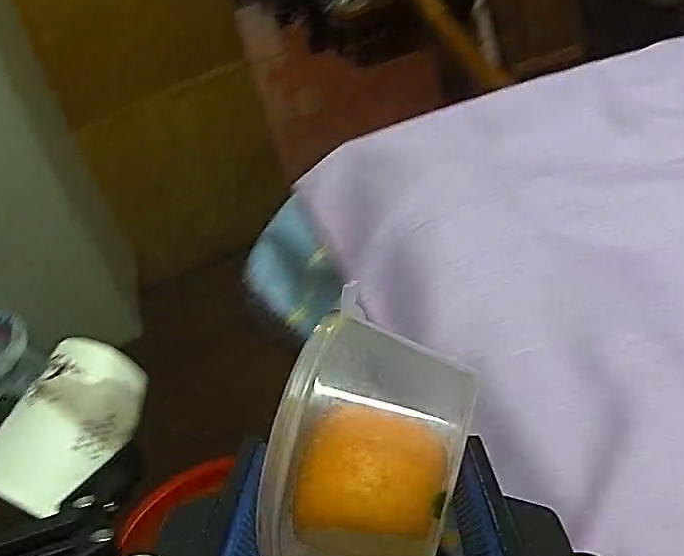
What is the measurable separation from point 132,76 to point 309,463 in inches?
63.49

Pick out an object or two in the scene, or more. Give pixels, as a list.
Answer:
- clear tub (362, 450)

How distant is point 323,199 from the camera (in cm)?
32.1

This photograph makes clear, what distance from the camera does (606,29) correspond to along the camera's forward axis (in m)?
1.699

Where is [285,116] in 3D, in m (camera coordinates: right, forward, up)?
(-0.265, 2.775, 0.749)

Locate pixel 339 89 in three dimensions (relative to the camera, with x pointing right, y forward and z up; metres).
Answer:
(-0.019, 2.887, 0.915)

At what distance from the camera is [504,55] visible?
98.3 centimetres

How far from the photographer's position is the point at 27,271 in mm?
1295

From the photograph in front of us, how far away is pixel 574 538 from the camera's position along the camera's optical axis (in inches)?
6.34

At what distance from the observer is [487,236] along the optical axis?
0.266 meters

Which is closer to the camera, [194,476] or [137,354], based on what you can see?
[194,476]

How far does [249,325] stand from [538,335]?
1302 millimetres

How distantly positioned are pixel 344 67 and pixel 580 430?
3153 mm

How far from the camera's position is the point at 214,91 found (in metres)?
1.617

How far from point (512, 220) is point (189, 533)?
219 mm

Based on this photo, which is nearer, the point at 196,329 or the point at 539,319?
the point at 539,319

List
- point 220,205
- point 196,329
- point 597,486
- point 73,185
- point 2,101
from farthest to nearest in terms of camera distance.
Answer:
point 220,205 > point 196,329 > point 73,185 > point 2,101 > point 597,486

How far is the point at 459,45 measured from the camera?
724mm
